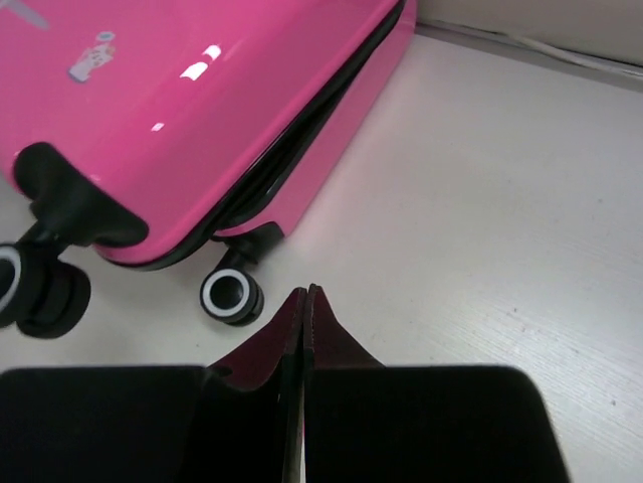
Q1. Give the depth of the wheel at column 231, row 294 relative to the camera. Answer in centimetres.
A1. Roughly 38.3 centimetres.

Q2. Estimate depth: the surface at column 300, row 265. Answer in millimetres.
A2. The surface at column 300, row 265 sits about 431 millimetres away.

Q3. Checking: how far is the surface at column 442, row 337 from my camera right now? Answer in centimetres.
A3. Estimated at 37.1 centimetres.

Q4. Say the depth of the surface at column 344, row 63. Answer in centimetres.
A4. The surface at column 344, row 63 sits about 35.1 centimetres away.

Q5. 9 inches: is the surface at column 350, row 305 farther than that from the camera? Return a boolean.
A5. True

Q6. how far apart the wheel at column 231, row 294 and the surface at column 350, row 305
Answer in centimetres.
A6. Estimated: 11.8 centimetres.

